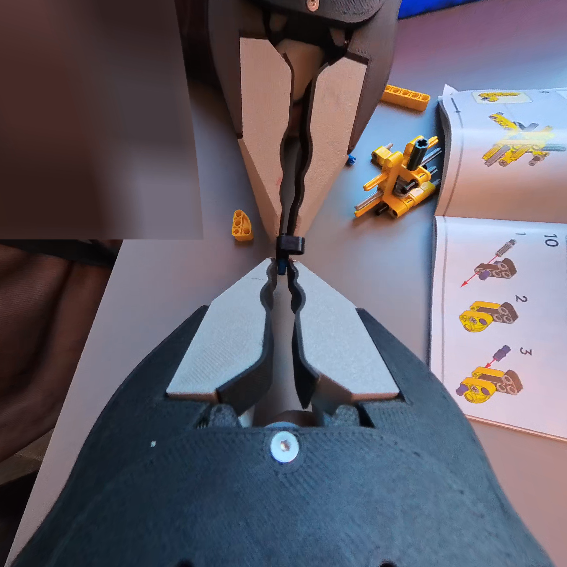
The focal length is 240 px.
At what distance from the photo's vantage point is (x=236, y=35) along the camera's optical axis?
10.9 cm

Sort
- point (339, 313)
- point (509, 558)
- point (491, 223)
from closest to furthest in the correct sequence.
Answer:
1. point (509, 558)
2. point (339, 313)
3. point (491, 223)

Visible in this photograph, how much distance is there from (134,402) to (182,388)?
0.039 feet

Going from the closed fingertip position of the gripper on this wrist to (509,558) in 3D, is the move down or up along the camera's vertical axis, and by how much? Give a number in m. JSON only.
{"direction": "down", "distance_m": 0.057}

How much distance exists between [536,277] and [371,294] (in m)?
0.09

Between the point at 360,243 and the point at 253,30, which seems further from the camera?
the point at 360,243

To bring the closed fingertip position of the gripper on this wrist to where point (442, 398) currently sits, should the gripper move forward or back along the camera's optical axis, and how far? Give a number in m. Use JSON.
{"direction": "back", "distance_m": 0.089}

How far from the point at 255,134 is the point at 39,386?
0.752 ft

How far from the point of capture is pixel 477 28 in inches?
8.33

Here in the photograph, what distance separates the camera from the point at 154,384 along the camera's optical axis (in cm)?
6.6

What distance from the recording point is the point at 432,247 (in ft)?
0.51

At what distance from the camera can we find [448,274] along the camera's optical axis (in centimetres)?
14.6

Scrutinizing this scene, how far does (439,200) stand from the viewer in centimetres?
15.5

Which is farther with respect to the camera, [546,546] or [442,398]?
[546,546]

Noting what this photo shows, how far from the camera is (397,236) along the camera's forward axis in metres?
0.16

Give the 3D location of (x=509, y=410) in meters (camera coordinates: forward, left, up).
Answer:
(0.121, -0.115, -0.065)

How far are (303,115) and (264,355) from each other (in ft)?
0.42

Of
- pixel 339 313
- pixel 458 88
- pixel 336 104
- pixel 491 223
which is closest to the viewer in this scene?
pixel 339 313

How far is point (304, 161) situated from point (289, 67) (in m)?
0.04

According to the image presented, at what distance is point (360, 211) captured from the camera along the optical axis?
168 millimetres

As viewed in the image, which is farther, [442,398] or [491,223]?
[491,223]

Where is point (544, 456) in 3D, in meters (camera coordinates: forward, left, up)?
(0.114, -0.125, -0.083)

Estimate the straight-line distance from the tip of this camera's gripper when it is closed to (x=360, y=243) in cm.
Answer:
5.8

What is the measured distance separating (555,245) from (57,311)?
0.34 metres

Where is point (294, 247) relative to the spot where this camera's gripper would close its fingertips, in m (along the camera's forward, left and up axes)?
(-0.024, -0.006, 0.005)

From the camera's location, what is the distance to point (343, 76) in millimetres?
119

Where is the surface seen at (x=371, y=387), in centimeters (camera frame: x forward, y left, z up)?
(6.6, -2.4, -2.9)
